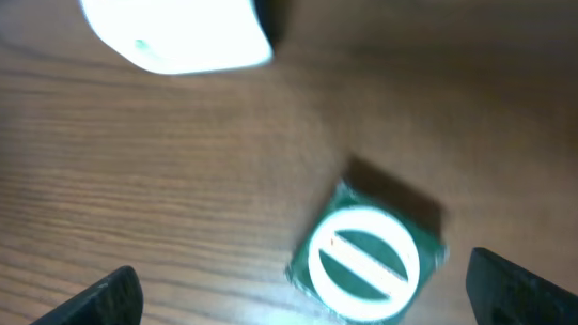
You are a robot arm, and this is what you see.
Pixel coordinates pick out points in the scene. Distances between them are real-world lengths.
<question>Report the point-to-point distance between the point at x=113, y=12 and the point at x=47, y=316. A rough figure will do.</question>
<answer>15 cm</answer>
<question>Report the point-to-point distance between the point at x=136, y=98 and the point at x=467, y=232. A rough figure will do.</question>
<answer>23 cm</answer>
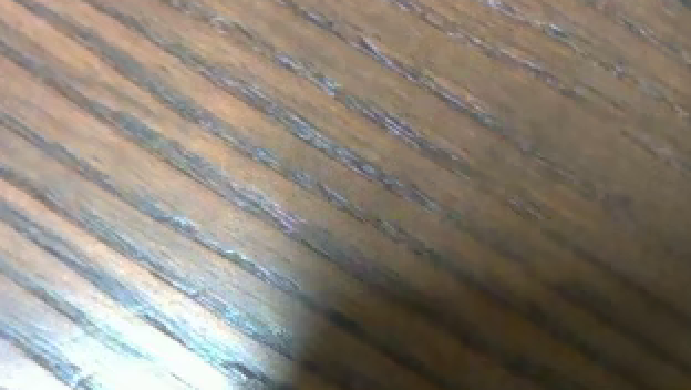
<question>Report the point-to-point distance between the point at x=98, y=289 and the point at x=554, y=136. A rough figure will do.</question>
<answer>7 cm</answer>
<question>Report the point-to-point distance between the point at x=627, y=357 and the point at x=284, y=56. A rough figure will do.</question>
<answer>6 cm</answer>
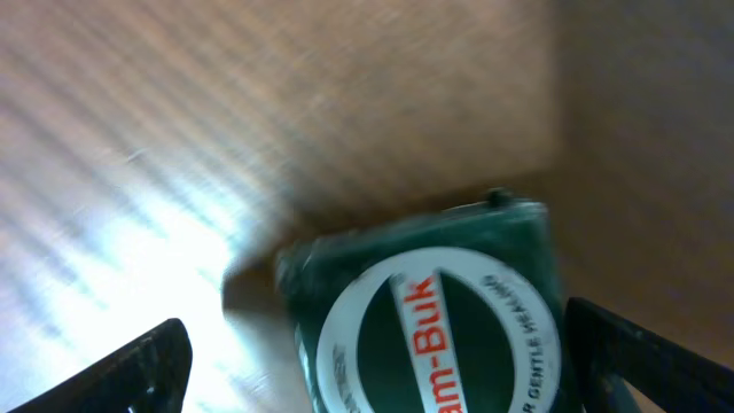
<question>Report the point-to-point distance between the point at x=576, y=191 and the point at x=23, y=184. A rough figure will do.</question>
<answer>16 cm</answer>
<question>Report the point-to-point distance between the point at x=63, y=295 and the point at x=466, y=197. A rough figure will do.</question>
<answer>12 cm</answer>
